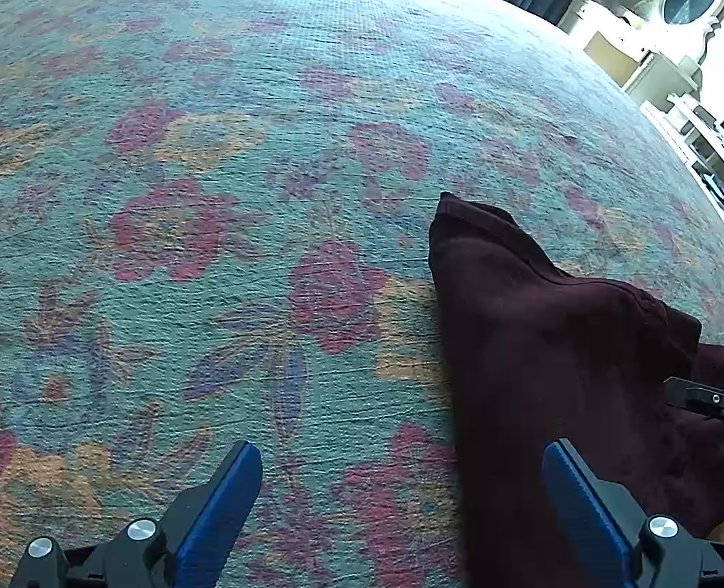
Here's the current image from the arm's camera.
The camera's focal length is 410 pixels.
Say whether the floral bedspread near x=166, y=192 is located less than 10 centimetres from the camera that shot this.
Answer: no
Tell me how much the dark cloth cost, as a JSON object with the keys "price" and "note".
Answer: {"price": null, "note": "The photo doesn't show what the cloth cost."}
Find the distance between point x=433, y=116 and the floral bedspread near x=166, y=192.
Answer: about 23.4 centimetres
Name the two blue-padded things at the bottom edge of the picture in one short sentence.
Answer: They are the fingers of a gripper.
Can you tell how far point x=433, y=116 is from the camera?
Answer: about 32.8 centimetres
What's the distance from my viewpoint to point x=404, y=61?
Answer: about 39.8 centimetres
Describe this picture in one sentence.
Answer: A dark maroon piece of fabric lies on a teal surface covered in a floral pattern, with the blue-padded fingers of a gripper at the bottom and part of a room at the top right.
